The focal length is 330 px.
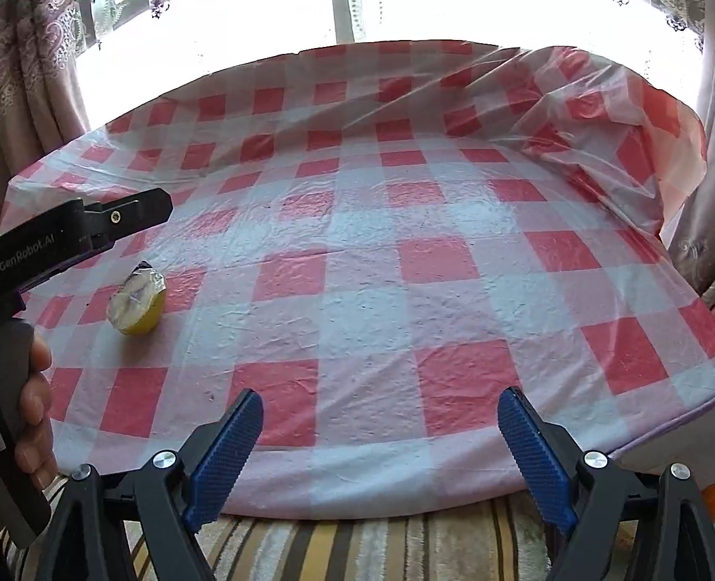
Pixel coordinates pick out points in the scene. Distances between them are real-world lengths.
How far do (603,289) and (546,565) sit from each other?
0.195 meters

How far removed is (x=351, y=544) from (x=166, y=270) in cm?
29.0

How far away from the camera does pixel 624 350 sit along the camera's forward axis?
0.515 ft

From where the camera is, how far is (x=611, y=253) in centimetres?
22.5

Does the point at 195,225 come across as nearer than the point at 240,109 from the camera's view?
Yes

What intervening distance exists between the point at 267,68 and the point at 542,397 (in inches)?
24.82

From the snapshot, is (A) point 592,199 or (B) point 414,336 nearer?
(B) point 414,336

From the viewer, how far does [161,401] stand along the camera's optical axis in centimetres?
18.1

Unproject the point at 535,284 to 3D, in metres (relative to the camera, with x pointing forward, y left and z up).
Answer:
(0.211, -0.127, 0.005)

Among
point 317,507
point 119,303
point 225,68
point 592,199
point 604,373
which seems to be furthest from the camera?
point 225,68

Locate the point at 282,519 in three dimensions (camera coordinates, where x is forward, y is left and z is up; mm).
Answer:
(128, 39, -110)

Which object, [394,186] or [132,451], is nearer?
[132,451]

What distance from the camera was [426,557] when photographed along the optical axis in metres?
0.107

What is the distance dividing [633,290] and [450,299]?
0.156 meters

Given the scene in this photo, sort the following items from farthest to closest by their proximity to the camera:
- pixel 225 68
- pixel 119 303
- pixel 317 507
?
pixel 225 68 > pixel 119 303 > pixel 317 507

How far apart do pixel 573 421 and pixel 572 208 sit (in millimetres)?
241

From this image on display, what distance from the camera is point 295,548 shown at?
114 mm

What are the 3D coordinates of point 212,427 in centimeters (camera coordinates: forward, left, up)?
(8.5, 4.4, -4.0)

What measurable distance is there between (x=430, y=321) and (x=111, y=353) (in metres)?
0.257

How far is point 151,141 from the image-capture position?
48.7cm

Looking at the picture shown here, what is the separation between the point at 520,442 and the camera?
0.275 ft

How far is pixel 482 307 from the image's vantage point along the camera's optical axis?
0.203 meters

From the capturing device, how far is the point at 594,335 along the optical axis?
0.561 feet
